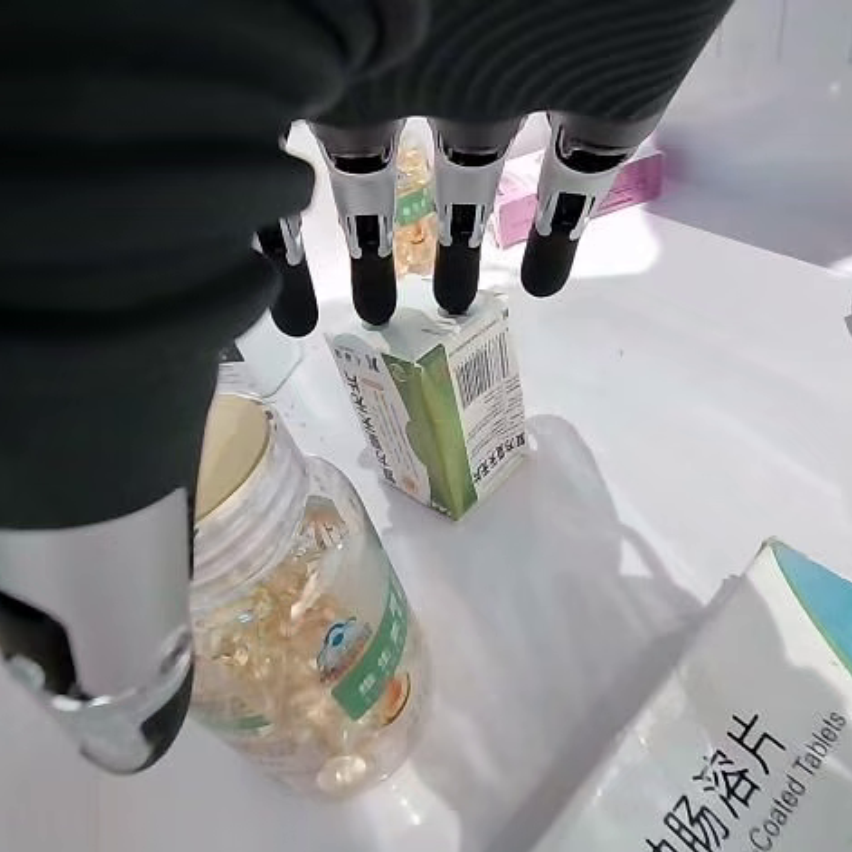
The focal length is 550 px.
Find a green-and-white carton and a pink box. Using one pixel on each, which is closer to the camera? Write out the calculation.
Green-and-white carton: at (429, 378), depth ≈ 15.6 cm
Pink box: at (639, 181), depth ≈ 34.4 cm
Depths: 15.6 < 34.4
Answer: green-and-white carton
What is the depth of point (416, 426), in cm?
17.0
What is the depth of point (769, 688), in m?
0.106
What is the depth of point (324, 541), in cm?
10.7
